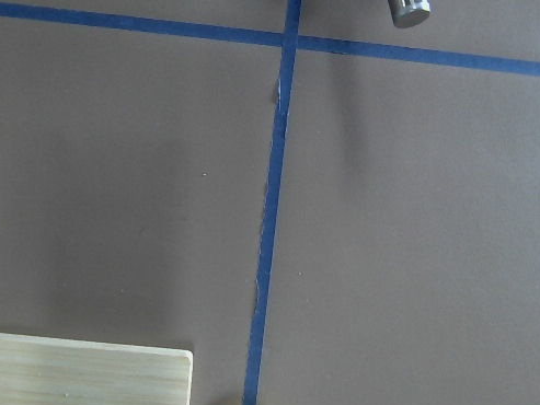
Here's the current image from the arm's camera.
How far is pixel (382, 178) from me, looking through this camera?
380 millimetres
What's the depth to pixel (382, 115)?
381 millimetres
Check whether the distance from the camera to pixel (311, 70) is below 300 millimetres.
no
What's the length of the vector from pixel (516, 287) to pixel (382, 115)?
163 millimetres
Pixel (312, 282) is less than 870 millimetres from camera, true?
yes
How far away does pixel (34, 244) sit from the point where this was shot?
365 millimetres
